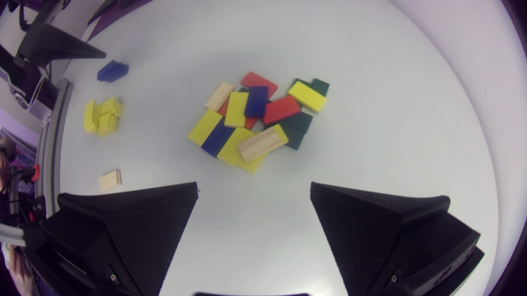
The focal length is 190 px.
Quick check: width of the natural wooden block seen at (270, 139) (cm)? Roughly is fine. Around 2 centimeters, I'd say.
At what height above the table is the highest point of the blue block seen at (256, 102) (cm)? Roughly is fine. Its top is 2 centimeters up.
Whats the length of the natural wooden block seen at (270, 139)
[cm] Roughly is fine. Around 5 centimeters long.
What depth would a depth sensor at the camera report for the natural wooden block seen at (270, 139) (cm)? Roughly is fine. 18 centimeters from the camera.
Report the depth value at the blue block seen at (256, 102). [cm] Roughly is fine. Looks like 20 centimeters.
